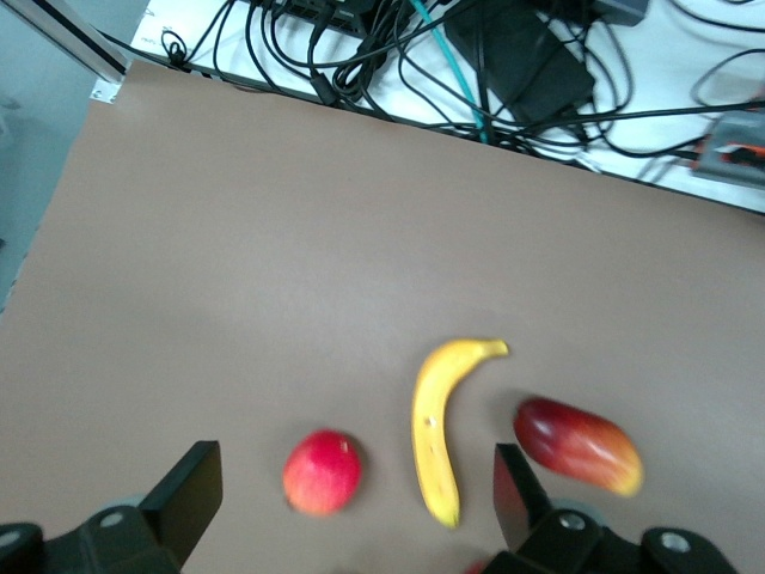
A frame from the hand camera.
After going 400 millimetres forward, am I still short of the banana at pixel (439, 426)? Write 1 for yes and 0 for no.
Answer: 0
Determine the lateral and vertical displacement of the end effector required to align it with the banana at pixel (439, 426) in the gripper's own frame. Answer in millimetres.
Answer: 62 right and 96 down
